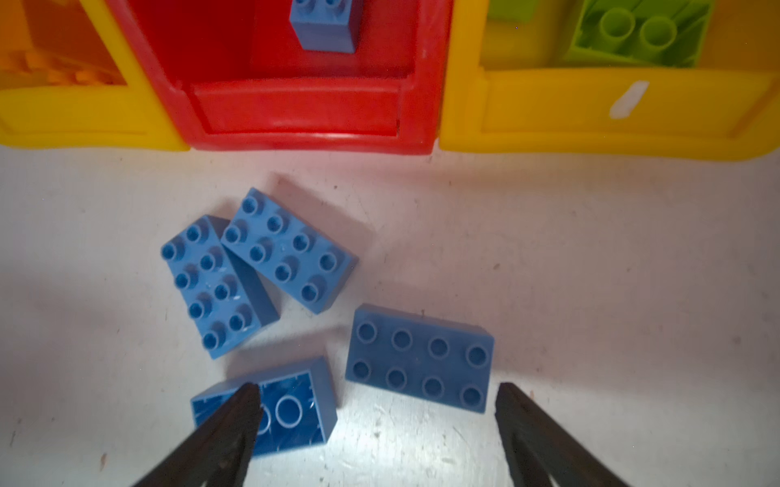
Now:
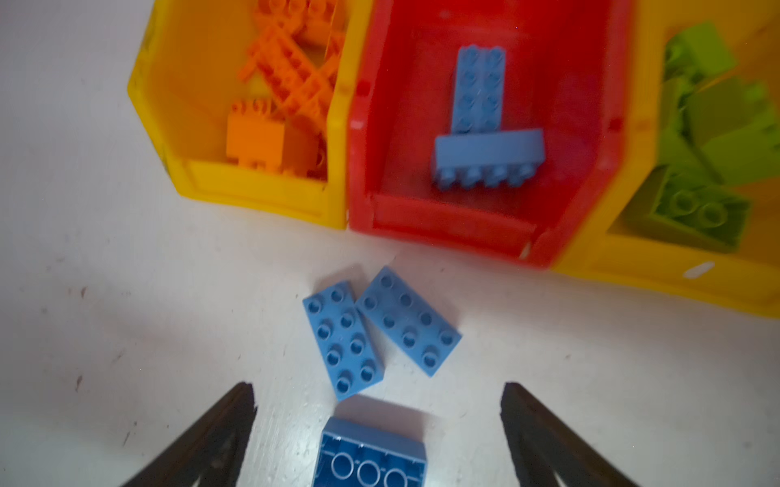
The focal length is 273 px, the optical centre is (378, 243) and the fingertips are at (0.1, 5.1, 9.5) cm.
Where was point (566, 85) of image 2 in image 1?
out of view
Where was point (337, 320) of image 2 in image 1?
[199, 264]
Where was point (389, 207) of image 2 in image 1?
[214, 101]
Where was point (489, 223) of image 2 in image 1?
[341, 94]
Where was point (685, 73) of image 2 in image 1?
out of view
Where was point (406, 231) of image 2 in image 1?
[251, 132]
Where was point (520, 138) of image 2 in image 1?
out of view
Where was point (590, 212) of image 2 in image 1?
[448, 36]
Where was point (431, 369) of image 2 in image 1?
[311, 302]
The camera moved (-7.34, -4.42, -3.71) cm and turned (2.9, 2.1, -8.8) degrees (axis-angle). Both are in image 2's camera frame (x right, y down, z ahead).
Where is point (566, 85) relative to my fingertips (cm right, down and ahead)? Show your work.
Same point in image 1: out of view, so can't triangulate
Depth by eye ≈ 16.4 cm
Right of the camera ≈ 11.4 cm
Down from the camera ≈ -8.8 cm
From the fingertips = (right, down, depth) − fingertips = (11.4, -8.8, 16.4) − (0.1, 5.1, 9.5) = (11.3, -13.9, 6.9) cm
Between the fingers? no
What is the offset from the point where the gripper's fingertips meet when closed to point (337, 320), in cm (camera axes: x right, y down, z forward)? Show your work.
Same point in image 1: (199, 264)
Lens distortion: small
Without the rotation = (199, 264) rotated by (-2.9, -2.1, 8.8) degrees = (182, 249)
Disparity in x = 182 − 337 = -155 px
Pixels from centre = 182 − 378 = -196 px
Depth = (focal length × move right − pixels from centre × move ahead) ÷ disparity = (273 × (-7.34) − (-196) × (-3.71)) ÷ (-155) = (-2003.82 − 727.16) ÷ (-155) = -2730.98 ÷ (-155) = 17.6 cm
Right of the camera ≈ -2.6 cm
Down from the camera ≈ 4.7 cm
From the fingertips = (right, down, depth) − fingertips = (-2.6, 4.7, 17.6) − (0.1, 5.1, 9.5) = (-2.7, -0.4, 8.1) cm
Between the fingers? no
